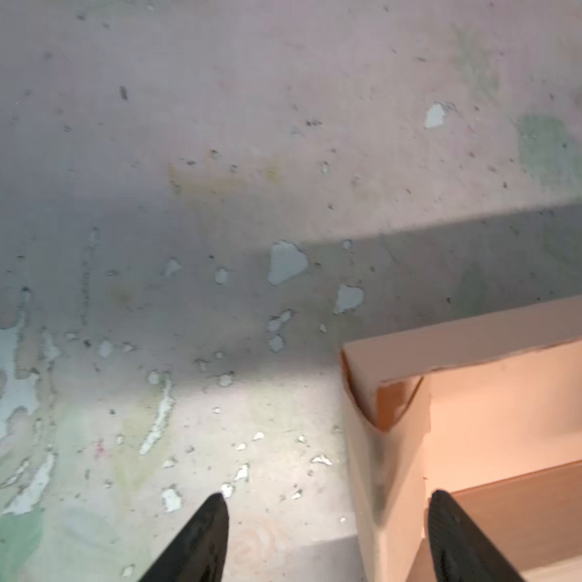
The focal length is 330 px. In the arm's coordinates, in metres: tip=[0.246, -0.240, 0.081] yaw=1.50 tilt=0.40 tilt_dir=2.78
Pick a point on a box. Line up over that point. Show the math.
Box: at (511, 409)
Where the gripper would land: (305, 410)
Gap right in the image ≈ 0.101 m
Gap up in the image ≈ 0.002 m
Image right, in the arm's axes = (cos(yaw), sin(yaw)) = (cos(1.50), sin(1.50)) = (0.071, 0.997)
Image up, in the arm's axes = (-sin(yaw), cos(yaw)) = (-0.997, 0.071)
Move = gap right · image right + gap up · image up = 0.101 · (0.071, 0.997) + 0.002 · (-0.997, 0.071) = (0.005, 0.101) m
New position = tip + move = (0.246, -0.240) + (0.005, 0.101) = (0.251, -0.139) m
Length of the move = √(0.005² + 0.101²) = 0.101 m
Lined up to begin with (within 0.02 m)? 0.101 ≥ 0.02, so no
